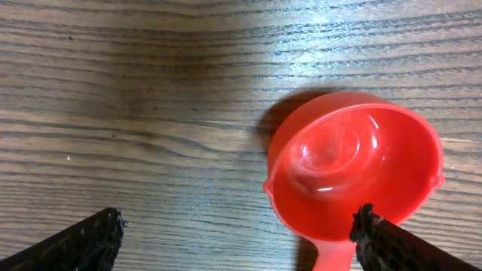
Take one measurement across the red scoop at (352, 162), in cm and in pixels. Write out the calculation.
Actual size ≈ 6.2 cm
Edges: (283, 223), (412, 111)
Size in the image = √((412 − 283)² + (223 − 111)²) = 171 px
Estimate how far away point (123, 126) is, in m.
0.12
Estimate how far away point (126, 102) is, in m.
0.11
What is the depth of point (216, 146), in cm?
12.0
